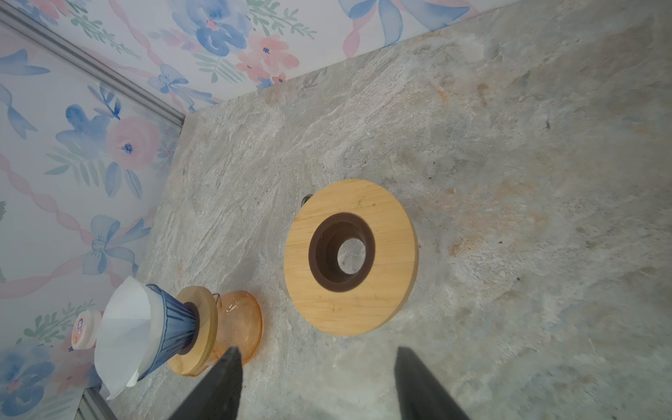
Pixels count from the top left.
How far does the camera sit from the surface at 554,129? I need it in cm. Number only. 27.1
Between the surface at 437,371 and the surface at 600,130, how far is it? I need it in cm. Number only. 26.0
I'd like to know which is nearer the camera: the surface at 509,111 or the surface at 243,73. surface at 509,111
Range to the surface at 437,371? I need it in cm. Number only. 25.9
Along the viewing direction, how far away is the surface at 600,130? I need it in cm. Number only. 25.4
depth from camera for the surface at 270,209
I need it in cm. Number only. 44.1
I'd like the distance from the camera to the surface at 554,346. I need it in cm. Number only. 22.6
